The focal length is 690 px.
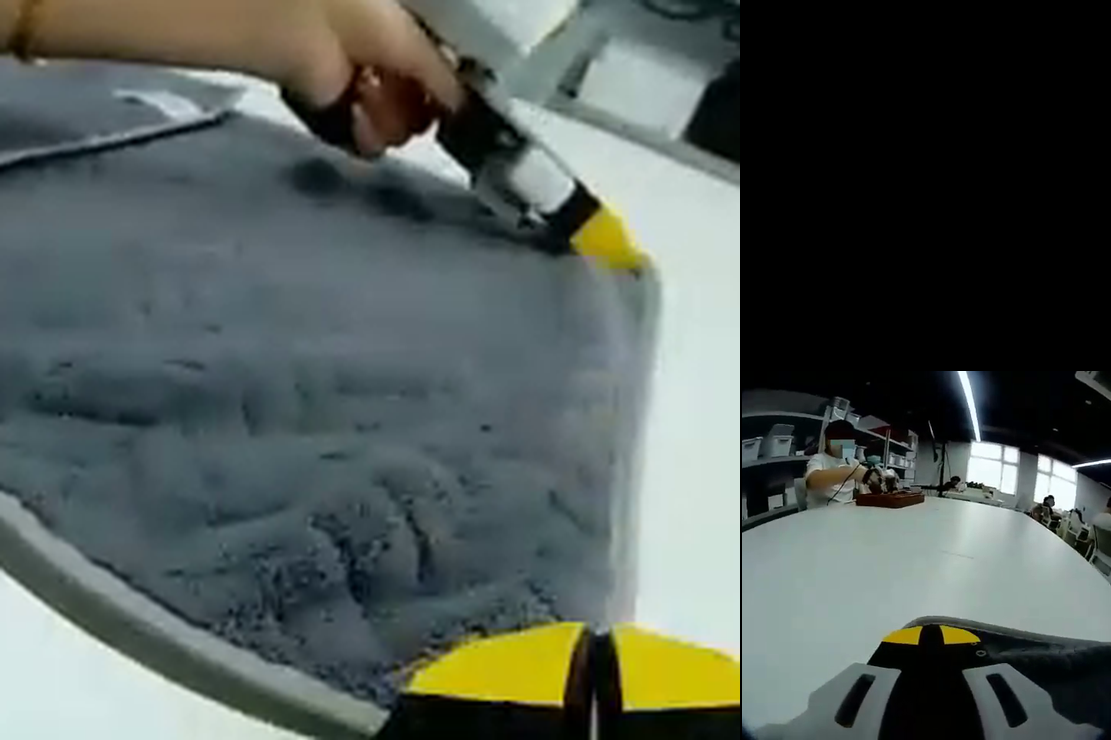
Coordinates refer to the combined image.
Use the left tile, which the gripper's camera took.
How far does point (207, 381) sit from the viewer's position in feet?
0.538

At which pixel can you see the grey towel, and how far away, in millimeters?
(237, 381), 167 millimeters

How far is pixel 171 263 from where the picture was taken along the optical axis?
21.4 centimetres

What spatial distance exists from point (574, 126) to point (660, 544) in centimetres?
87.6

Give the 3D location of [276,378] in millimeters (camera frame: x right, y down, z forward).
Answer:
(-23, 2, 172)

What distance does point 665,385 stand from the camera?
0.243 m

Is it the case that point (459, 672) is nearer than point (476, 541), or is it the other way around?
point (459, 672)

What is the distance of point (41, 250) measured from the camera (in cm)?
19.8

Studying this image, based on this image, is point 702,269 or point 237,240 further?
point 702,269

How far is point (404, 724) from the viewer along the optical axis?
8.2 cm

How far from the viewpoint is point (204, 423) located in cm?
15.5

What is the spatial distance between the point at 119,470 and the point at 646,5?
275.7 cm

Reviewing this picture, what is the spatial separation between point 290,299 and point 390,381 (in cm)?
4.7

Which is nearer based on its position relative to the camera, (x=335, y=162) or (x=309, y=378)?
(x=309, y=378)

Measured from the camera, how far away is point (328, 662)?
11.3 cm

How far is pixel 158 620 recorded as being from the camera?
0.365 feet

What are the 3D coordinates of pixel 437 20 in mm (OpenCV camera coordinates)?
(22, -150, 274)

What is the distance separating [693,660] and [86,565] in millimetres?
102
